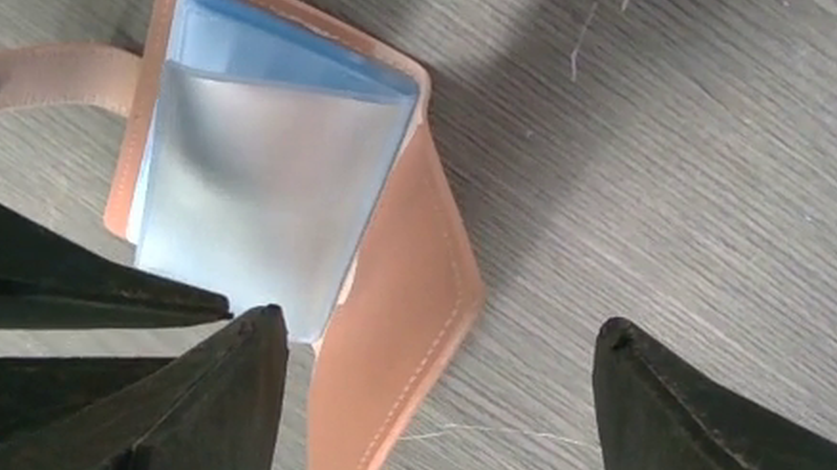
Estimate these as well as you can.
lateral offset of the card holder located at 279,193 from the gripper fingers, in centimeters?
4.4 centimeters left

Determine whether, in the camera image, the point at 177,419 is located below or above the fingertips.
below

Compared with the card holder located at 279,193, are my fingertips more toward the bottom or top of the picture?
bottom

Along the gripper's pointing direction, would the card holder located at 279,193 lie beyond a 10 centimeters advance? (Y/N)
N

